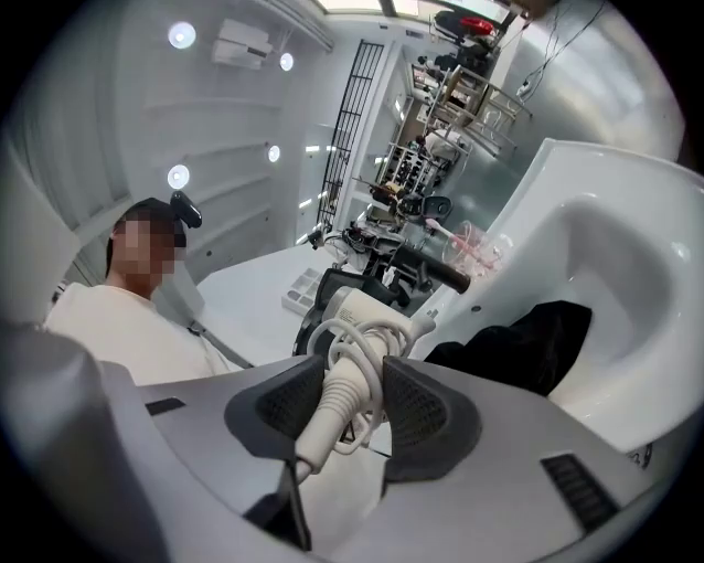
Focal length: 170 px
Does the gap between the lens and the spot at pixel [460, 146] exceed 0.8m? Yes.
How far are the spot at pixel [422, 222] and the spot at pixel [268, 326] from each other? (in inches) 110.3in
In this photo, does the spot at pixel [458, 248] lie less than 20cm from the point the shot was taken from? No.
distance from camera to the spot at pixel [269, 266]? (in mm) It's 3358mm away.
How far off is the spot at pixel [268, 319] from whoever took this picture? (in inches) 97.8in or so.
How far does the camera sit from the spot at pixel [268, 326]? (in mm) Roughly 2407mm.
